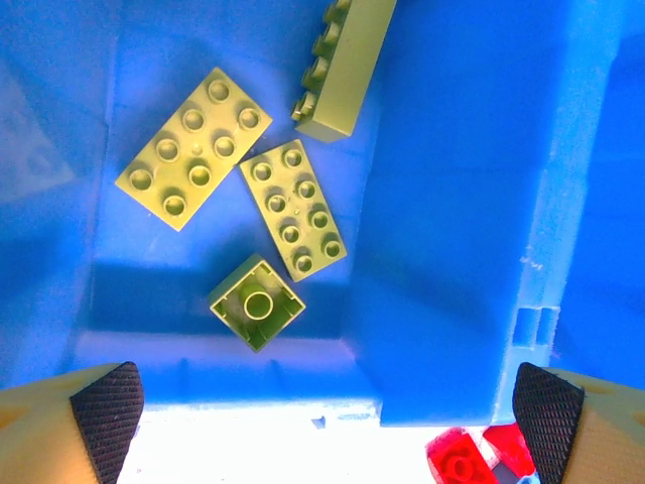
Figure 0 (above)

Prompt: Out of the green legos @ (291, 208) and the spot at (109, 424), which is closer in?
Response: The spot at (109, 424), I think.

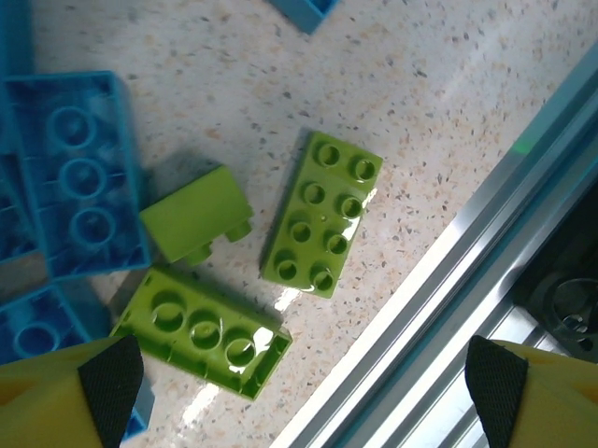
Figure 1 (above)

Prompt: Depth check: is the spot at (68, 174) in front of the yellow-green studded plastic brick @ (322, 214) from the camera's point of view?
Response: Yes

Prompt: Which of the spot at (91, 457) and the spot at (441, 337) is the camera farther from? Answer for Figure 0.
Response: The spot at (441, 337) is further away.

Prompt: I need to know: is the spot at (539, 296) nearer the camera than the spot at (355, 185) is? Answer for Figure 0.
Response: Yes

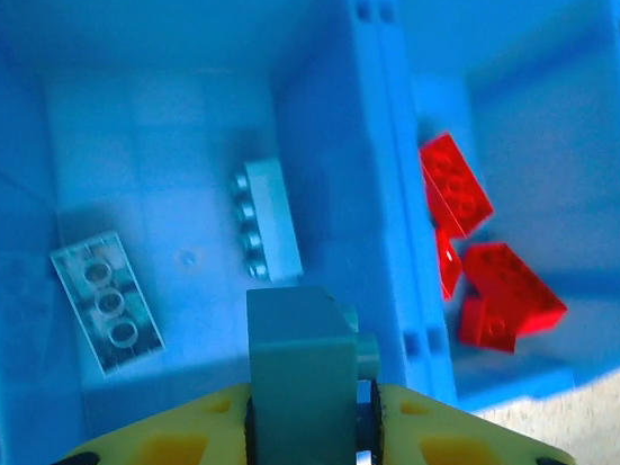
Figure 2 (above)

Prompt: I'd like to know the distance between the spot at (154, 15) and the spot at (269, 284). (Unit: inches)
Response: They're about 5.9 inches apart.

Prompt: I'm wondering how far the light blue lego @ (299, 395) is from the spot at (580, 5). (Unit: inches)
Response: They're about 10.5 inches apart.

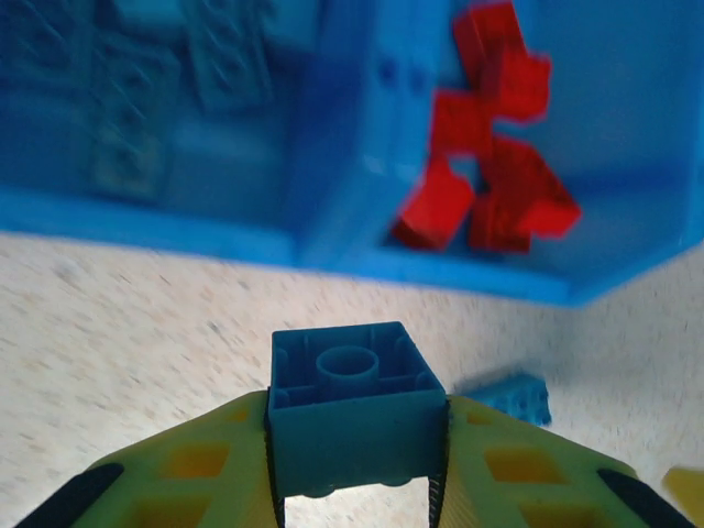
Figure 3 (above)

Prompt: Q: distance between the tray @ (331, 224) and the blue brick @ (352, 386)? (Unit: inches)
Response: My estimate is 3.2 inches.

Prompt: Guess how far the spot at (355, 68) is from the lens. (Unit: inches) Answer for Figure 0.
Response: Roughly 6.6 inches.

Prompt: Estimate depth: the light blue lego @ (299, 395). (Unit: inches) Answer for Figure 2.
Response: That's 3.1 inches.

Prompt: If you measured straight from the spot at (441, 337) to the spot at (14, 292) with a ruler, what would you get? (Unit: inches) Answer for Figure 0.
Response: Roughly 5.2 inches in a straight line.

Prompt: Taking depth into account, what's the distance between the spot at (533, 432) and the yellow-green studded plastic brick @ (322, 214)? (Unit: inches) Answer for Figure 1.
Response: It's about 3.8 inches.

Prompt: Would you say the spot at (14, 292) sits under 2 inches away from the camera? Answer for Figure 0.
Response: No

